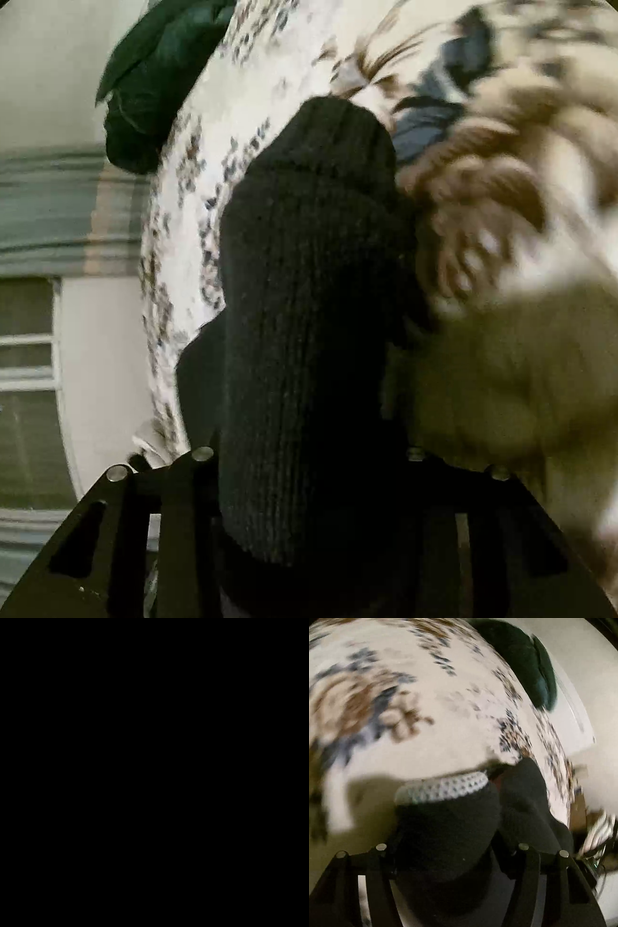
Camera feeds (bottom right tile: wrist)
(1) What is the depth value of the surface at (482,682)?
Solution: approx. 0.333 m
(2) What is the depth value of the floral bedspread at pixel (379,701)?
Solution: approx. 0.132 m
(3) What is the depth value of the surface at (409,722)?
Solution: approx. 0.154 m
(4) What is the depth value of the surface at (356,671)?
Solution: approx. 0.114 m
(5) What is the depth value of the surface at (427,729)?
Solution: approx. 0.169 m
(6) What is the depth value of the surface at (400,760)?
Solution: approx. 0.135 m
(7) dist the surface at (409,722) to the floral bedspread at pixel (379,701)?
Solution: approx. 0.046 m
